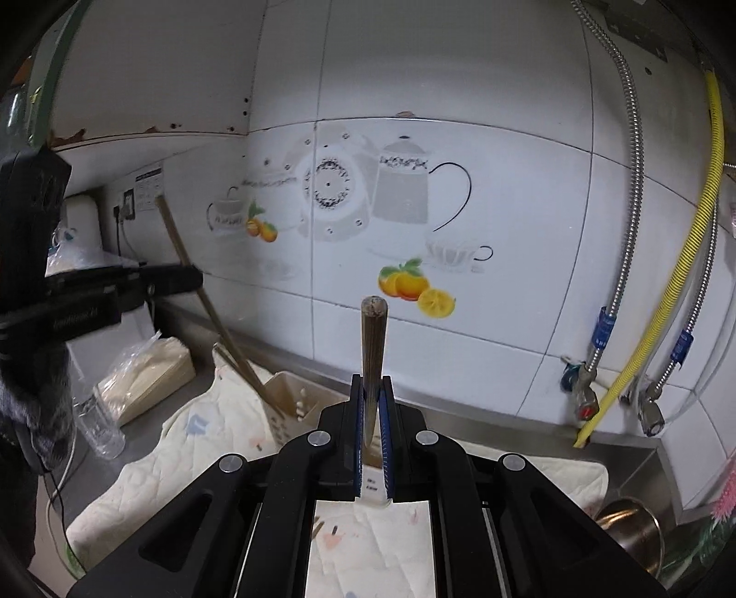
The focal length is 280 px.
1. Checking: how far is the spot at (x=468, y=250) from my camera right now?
299 mm.
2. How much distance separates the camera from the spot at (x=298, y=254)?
389 mm.
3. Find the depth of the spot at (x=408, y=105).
253 mm.
